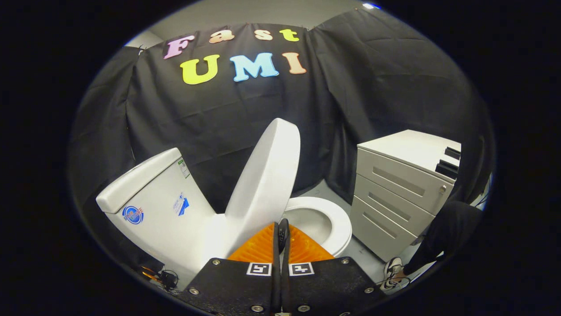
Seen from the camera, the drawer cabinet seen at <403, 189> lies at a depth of 11.6 in.
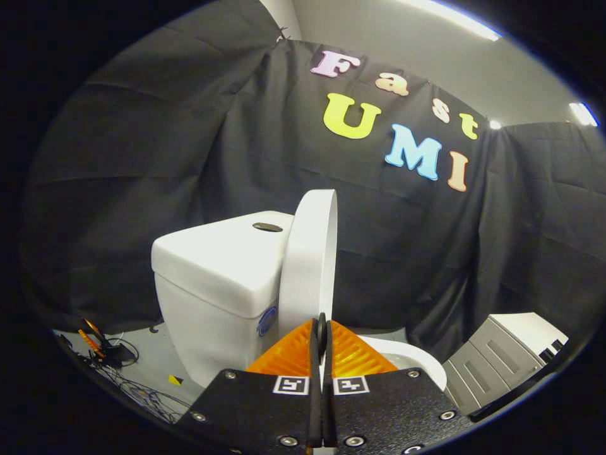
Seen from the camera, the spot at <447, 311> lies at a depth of 34.2 in.
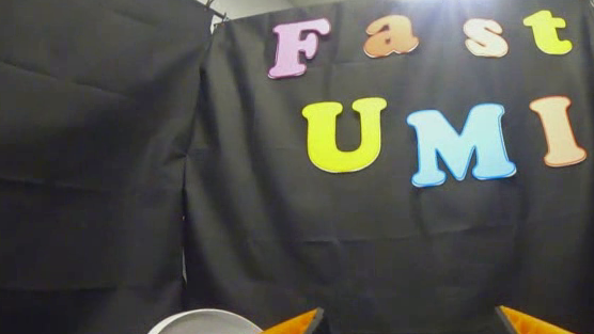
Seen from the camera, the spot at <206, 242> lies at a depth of 48.1 in.
